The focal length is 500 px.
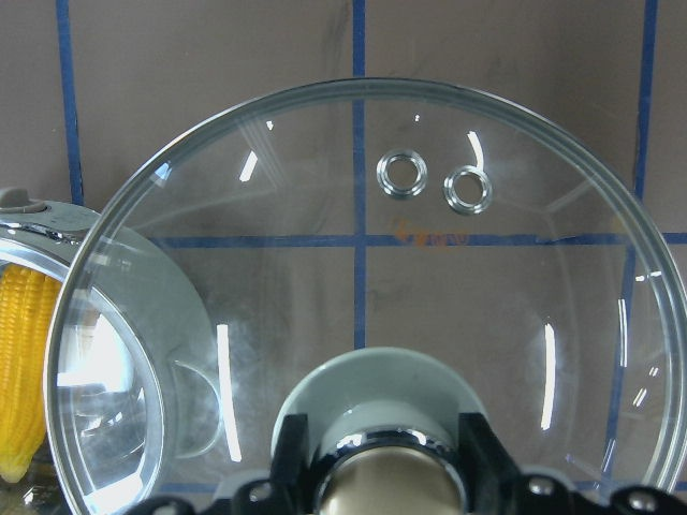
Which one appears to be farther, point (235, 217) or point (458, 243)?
point (458, 243)

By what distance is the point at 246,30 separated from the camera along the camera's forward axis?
1.313ft

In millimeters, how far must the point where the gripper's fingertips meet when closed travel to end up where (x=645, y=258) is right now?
115

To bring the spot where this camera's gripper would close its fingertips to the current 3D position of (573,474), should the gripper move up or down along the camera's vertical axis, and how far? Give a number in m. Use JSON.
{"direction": "down", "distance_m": 0.114}

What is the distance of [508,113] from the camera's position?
17.0 centimetres

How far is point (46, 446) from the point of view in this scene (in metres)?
0.38

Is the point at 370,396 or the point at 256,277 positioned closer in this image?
the point at 370,396

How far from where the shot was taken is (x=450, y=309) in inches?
17.17

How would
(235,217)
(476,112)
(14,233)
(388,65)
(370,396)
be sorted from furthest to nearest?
(388,65)
(235,217)
(14,233)
(476,112)
(370,396)

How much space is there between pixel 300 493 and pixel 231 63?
0.36 meters

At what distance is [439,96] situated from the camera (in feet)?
0.56

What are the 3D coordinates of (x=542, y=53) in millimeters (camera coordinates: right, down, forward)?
(156, -163, 401)

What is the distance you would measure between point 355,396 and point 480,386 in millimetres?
301

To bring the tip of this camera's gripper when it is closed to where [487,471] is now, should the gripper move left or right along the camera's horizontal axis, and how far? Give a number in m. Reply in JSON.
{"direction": "right", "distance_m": 0.024}

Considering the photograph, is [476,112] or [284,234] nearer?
[476,112]

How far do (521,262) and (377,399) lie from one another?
1.009 feet

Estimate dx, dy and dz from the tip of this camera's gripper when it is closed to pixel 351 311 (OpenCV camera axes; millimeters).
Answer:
(-9, -9, 279)

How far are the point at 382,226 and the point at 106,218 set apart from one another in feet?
0.91

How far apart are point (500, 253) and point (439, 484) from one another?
321 millimetres

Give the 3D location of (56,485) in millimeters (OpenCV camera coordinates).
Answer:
(-225, 178, 378)

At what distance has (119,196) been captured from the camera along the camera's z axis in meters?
0.17

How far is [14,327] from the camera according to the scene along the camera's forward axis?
1.136 ft

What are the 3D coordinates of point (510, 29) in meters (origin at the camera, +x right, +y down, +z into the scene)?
(0.129, -0.181, 0.398)

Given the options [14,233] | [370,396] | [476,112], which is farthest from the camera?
[14,233]

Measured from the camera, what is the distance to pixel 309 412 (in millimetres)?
150

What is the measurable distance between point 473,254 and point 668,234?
6.64 inches

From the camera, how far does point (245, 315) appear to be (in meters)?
0.38
